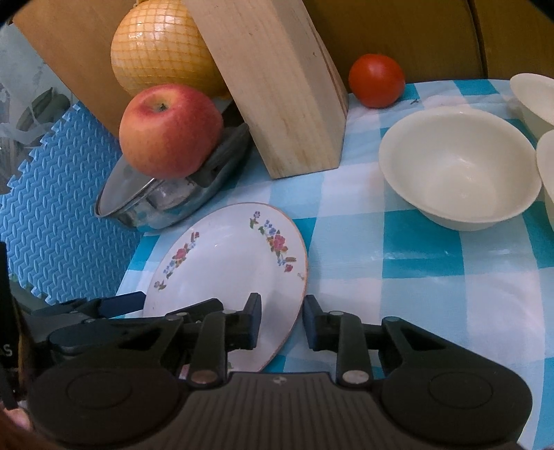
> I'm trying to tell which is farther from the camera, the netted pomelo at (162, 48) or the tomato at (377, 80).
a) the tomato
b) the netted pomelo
a
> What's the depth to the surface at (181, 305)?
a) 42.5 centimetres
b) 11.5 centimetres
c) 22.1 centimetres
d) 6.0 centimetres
c
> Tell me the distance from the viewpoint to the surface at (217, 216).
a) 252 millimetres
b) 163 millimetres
a
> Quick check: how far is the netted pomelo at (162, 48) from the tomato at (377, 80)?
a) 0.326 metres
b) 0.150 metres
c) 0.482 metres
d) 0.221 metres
d
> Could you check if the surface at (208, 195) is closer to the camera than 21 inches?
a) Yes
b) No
a
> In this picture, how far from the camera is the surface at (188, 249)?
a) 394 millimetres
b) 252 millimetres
b
